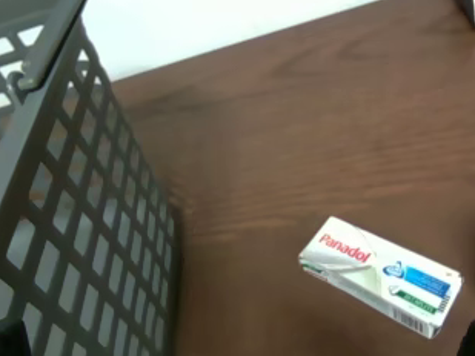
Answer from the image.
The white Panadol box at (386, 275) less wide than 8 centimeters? Yes
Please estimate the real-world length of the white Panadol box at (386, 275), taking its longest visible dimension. 12.1 centimeters
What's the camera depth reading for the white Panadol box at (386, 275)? 38.8 centimeters
